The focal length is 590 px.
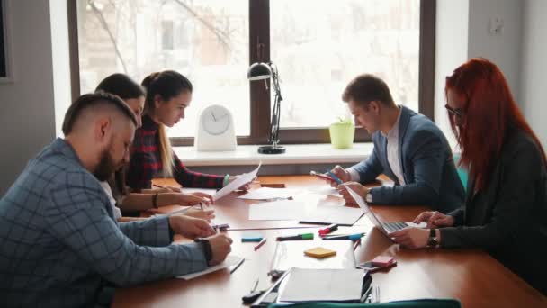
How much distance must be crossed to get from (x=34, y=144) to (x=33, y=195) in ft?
5.79

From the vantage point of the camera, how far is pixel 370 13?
3.66m

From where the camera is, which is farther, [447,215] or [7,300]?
[447,215]

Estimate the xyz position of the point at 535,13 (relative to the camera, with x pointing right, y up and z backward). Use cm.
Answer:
(142, 77, -321)

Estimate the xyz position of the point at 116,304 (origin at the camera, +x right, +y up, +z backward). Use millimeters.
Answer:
(-342, -328, -1288)

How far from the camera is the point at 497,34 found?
11.0ft

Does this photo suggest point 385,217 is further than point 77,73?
No

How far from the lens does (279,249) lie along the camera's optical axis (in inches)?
65.6

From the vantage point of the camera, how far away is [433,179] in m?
2.32

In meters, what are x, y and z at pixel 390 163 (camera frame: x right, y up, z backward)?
(0.55, -0.04, -2.76)

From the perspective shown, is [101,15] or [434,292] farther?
[101,15]

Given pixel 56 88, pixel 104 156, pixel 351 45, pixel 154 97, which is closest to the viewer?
pixel 104 156

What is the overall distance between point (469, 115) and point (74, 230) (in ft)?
3.90

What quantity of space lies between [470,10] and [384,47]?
0.58m

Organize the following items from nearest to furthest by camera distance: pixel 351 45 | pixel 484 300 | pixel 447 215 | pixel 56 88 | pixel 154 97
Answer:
pixel 484 300 → pixel 447 215 → pixel 154 97 → pixel 56 88 → pixel 351 45

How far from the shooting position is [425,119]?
2.52 m

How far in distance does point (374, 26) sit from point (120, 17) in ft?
5.10

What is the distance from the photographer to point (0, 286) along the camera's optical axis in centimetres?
145

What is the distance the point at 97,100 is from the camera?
1528 millimetres

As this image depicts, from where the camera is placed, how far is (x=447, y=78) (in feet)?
6.41

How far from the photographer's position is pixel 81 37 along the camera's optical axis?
3.54 meters

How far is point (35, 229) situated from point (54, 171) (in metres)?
0.15

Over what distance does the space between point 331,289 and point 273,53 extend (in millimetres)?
2548
